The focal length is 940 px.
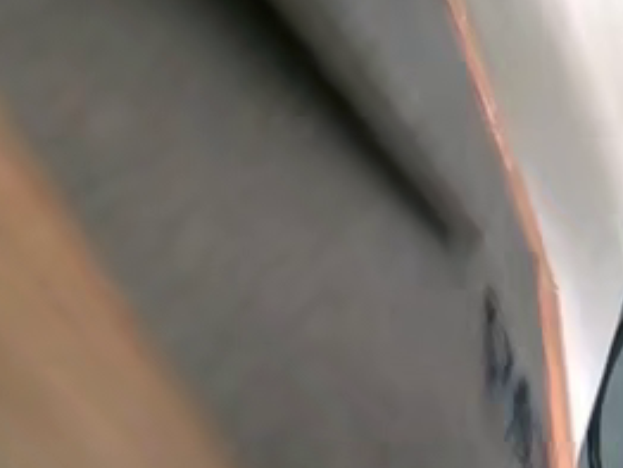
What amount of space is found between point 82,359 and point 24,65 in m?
0.018

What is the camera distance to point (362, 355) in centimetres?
9.4

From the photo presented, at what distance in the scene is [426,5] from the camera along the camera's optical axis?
118 mm

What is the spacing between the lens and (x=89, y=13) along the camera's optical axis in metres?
0.063

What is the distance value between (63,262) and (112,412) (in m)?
0.010

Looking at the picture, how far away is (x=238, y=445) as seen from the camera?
0.070 m

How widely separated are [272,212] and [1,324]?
3.0 cm

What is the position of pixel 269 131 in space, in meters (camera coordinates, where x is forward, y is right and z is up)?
(0.083, -0.004, 0.009)

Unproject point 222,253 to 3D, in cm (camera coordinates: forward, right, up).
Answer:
(7.3, -0.7, -0.2)

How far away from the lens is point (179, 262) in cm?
6.7

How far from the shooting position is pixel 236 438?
70 mm

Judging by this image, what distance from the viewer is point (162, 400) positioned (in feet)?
0.207

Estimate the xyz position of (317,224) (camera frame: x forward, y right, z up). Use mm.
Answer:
(89, 1, 1)

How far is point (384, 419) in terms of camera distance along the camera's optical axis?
95mm

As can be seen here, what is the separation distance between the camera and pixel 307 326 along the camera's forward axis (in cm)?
8.4
